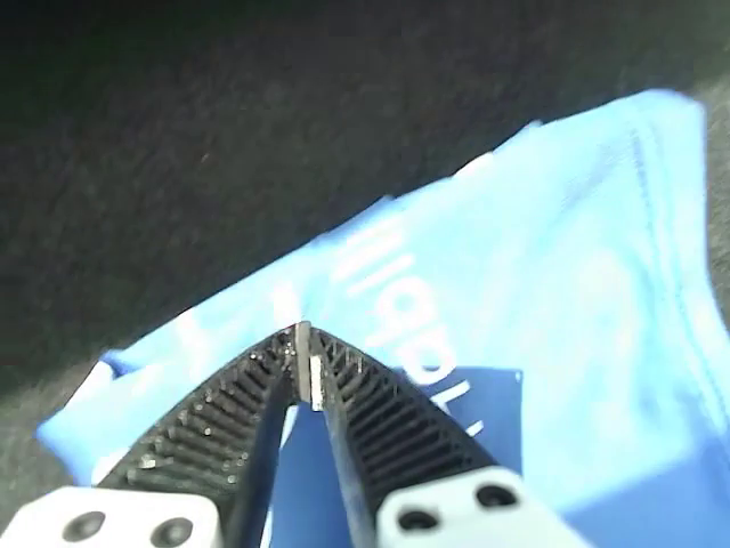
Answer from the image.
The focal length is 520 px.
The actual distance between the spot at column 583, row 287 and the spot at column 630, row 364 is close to 26 millimetres.
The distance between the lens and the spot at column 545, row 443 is 151 millimetres.
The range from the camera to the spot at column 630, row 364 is 151 millimetres.
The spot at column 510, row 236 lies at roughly 153 millimetres from the camera.
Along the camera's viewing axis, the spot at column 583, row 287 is 151 millimetres out.
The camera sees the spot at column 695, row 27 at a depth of 152 millimetres.
